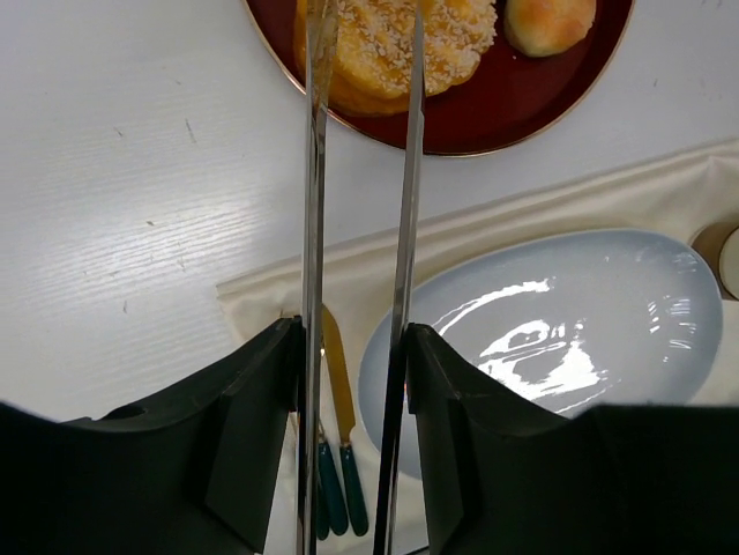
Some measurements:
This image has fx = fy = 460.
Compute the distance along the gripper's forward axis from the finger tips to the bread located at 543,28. 25.6 centimetres more.
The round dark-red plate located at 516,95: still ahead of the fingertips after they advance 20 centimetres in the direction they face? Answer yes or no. yes
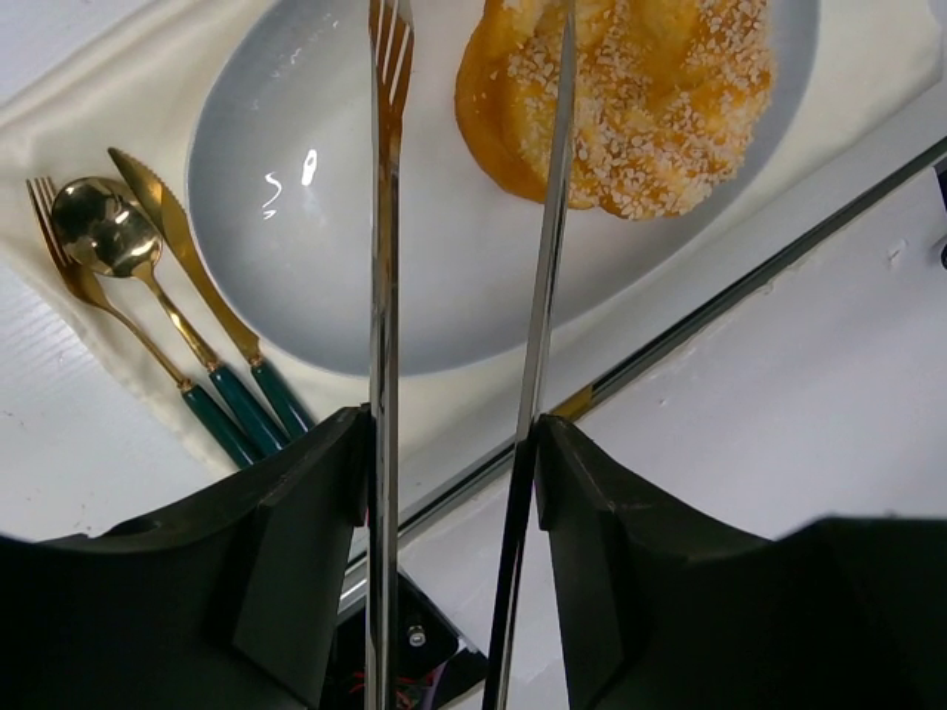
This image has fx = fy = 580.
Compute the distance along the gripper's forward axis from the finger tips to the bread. 14.8 centimetres more.
